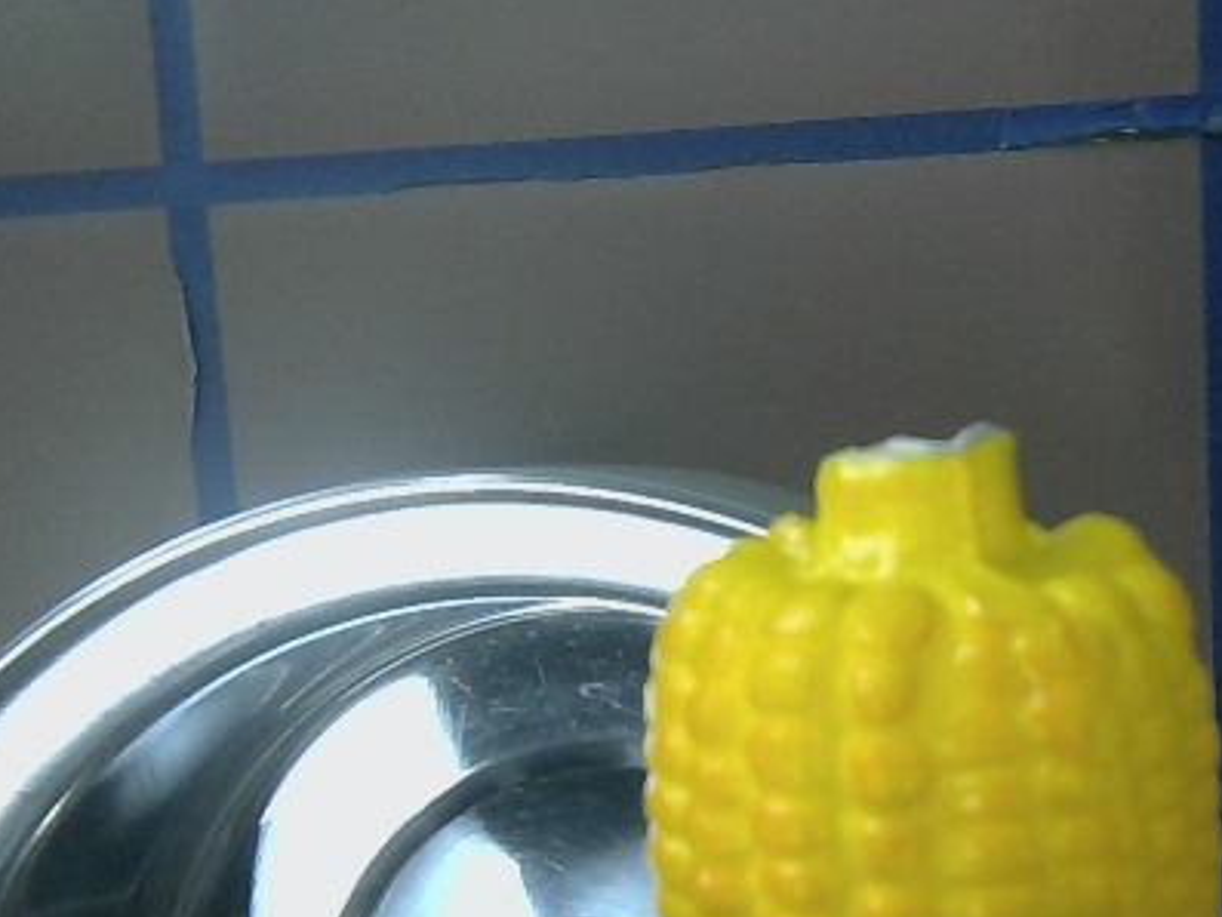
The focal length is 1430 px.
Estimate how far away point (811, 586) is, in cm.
12.3
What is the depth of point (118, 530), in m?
0.332
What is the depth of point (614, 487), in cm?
19.2
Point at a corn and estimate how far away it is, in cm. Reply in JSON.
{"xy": [937, 835], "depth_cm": 11.7}
